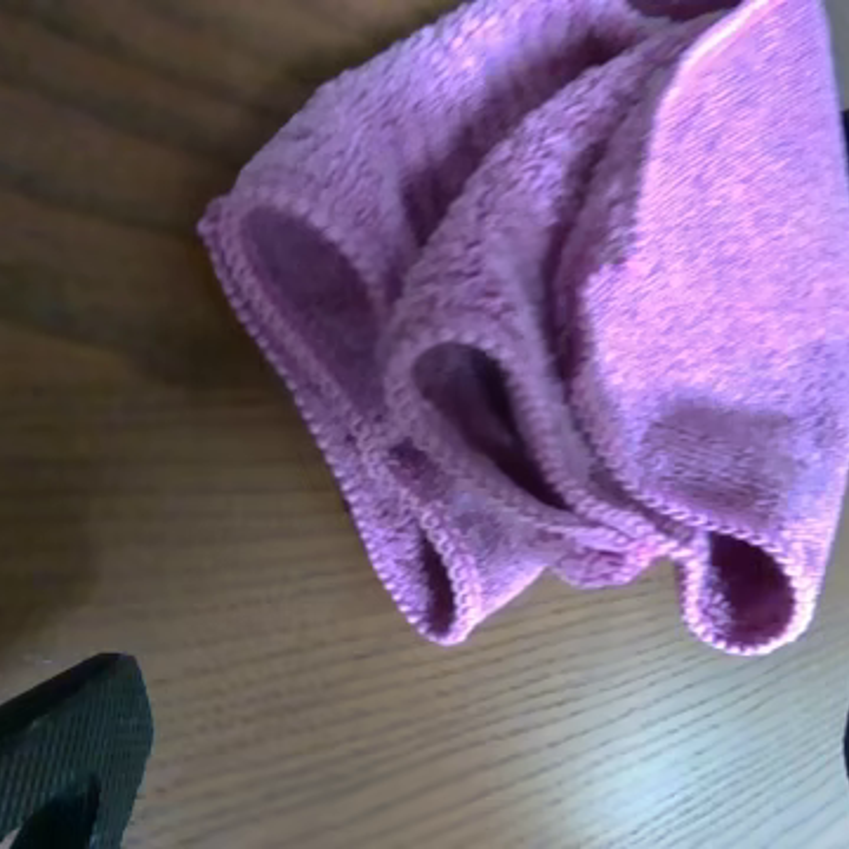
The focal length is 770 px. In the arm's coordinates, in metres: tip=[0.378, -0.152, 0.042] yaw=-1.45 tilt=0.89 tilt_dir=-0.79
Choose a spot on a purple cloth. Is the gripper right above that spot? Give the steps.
Purple cloth: pixel (529, 237)
Going straight down, the gripper lands at: (268, 626)
Offset right in the image ≈ 0.022 m
Offset up in the image ≈ 0.065 m
Image right, in the arm's axes = (cos(yaw), sin(yaw)) = (cos(-1.45), sin(-1.45)) = (0.121, -0.993)
Image up, in the arm's axes = (-sin(yaw), cos(yaw)) = (0.993, 0.121)
Move = offset right * image right + offset up * image up = 0.022 * (0.121, -0.993) + 0.065 * (0.993, 0.121) = (0.067, -0.014) m
Goal = tip + move = (0.378, -0.152) + (0.067, -0.014) = (0.445, -0.166) m
Distance to move = sqrt(0.067^2 + (-0.014)^2) = 0.068 m
Lined up (within 0.02 m)? 0.068 >= 0.02, so no
